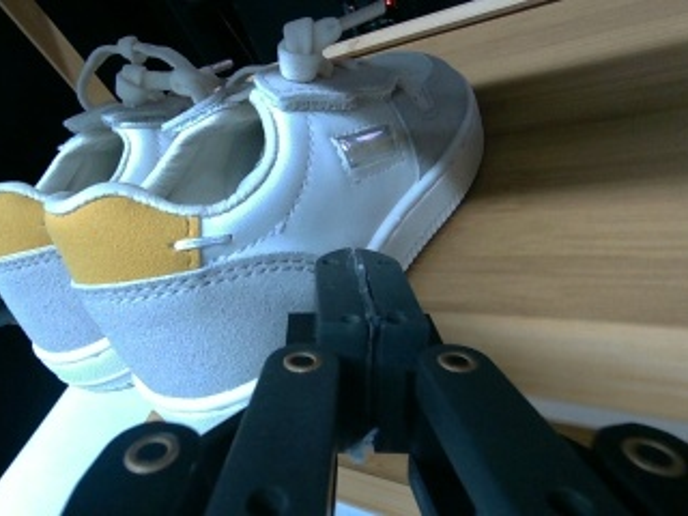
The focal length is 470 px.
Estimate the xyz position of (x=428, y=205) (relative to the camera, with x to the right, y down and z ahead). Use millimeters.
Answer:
(26, -16, 147)

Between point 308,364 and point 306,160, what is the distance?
5.9 centimetres

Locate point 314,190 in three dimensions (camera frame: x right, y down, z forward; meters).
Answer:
(-0.007, -0.017, 0.116)

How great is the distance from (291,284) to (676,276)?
0.089 meters

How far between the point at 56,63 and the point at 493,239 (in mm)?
337

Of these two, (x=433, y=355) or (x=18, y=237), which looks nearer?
(x=433, y=355)

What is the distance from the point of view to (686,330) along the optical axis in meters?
0.103

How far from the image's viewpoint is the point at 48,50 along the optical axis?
31.6 centimetres

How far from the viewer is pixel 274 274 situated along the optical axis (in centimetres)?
11.0

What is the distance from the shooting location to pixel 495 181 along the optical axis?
0.158 metres

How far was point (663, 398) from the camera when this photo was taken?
0.095m

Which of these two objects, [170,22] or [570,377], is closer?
[570,377]

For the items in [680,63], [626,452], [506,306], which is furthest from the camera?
[680,63]

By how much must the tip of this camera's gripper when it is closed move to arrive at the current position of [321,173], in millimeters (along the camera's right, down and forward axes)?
(-7, -28, 4)

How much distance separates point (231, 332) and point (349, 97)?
0.227 ft

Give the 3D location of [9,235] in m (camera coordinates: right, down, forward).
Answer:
(-0.095, -0.006, 0.125)

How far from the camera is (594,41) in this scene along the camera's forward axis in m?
0.192

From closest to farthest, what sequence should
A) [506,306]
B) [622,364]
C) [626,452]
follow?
[626,452] → [622,364] → [506,306]

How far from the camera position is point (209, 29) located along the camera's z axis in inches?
52.97

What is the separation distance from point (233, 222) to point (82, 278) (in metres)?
0.044

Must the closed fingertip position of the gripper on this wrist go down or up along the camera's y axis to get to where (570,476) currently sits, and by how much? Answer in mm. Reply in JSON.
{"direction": "down", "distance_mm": 17}

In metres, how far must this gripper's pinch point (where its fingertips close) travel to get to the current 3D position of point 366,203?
0.027

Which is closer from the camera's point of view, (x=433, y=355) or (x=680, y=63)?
(x=433, y=355)

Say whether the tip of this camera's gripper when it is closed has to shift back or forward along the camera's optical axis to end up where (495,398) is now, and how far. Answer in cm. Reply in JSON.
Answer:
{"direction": "back", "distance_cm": 4.8}

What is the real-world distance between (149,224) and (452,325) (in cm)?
8.1

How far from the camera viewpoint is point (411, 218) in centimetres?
14.1

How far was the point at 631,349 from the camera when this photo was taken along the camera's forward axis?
10.4 cm
